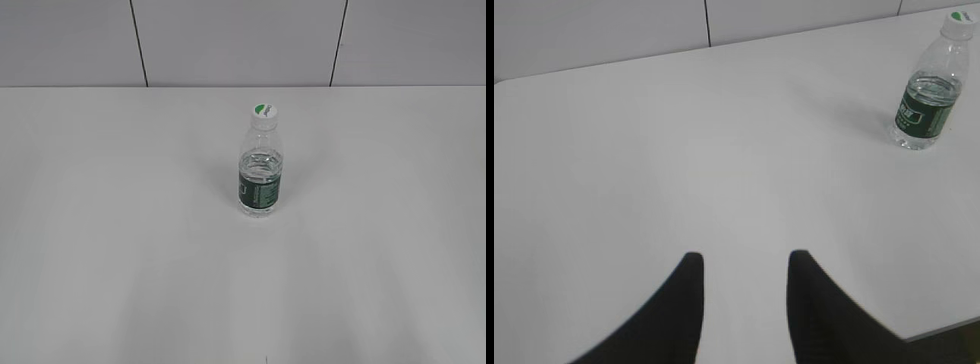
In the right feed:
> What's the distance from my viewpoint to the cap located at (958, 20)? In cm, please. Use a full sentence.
Measured from the camera, the cap located at (958, 20) is 39.9 centimetres away.
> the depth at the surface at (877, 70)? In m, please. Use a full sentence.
The distance between the lens and the surface at (877, 70) is 0.636 metres.
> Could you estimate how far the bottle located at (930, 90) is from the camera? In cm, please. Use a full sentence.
From the lens, the bottle located at (930, 90) is about 43.9 centimetres away.
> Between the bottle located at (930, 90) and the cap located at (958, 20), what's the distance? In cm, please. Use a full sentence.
The actual distance between the bottle located at (930, 90) and the cap located at (958, 20) is close to 7.7 centimetres.
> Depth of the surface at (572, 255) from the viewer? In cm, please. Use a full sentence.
The depth of the surface at (572, 255) is 41.8 centimetres.
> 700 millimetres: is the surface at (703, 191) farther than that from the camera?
No.
